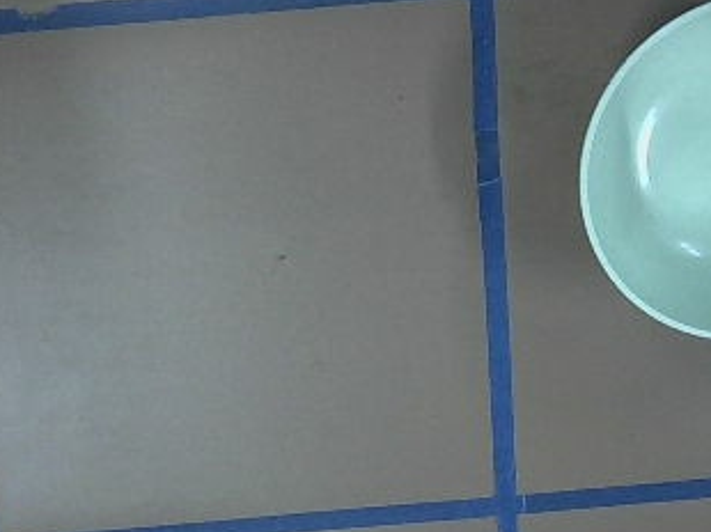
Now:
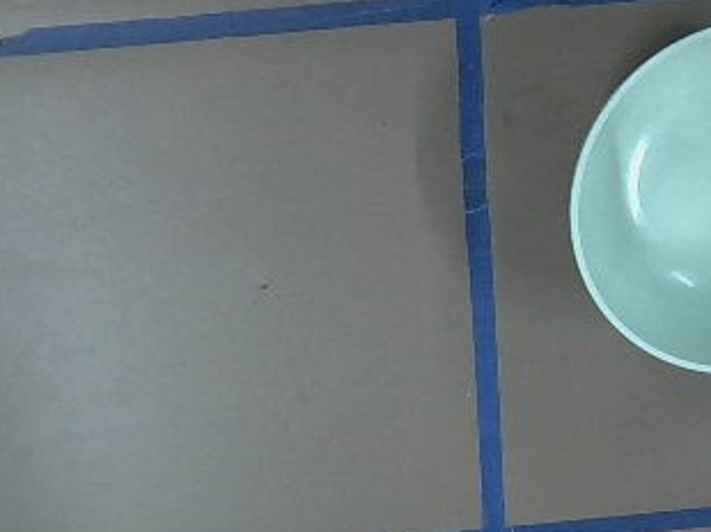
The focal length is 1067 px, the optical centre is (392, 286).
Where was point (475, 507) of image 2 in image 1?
[487, 475]
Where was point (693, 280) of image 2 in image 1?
[700, 251]
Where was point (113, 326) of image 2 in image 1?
[136, 295]
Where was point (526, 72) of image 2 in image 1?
[538, 47]
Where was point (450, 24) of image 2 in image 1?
[465, 0]
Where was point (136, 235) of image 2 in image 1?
[159, 205]
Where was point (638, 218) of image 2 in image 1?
[647, 191]
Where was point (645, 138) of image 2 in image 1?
[654, 112]
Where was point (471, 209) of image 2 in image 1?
[484, 182]
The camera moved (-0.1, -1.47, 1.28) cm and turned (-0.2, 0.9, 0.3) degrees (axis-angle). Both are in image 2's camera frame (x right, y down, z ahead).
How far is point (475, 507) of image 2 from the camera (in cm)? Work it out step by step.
Same point in image 1: (487, 475)
Lens distortion: small
Corrected for the turn = (487, 475) rotated by (0.2, -0.9, -0.3) degrees = (471, 470)
Parallax in y = 470 − 507 = -37 px
Pixels from centre = 470 − 286 = 184 px
Depth = (focal length × move down − pixels from centre × move ahead) / parallax = (1067 × (-1.47) − 184 × 1.28) / (-37) = (-1568.49 − 235.52) / (-37) = -1804.01 / (-37) = 48.8 cm
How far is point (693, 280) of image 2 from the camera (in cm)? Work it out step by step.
Same point in image 1: (700, 251)
Lens distortion: small
Corrected for the turn = (700, 251) rotated by (0.2, -0.9, -0.3) degrees = (682, 246)
Parallax in y = 246 − 280 = -34 px
Pixels from centre = 246 − 286 = -40 px
Depth = (focal length × move down − pixels from centre × move ahead) / parallax = (1067 × (-1.47) − (-40) × 1.28) / (-34) = (-1568.49 − (-51.2)) / (-34) = -1517.29 / (-34) = 44.6 cm
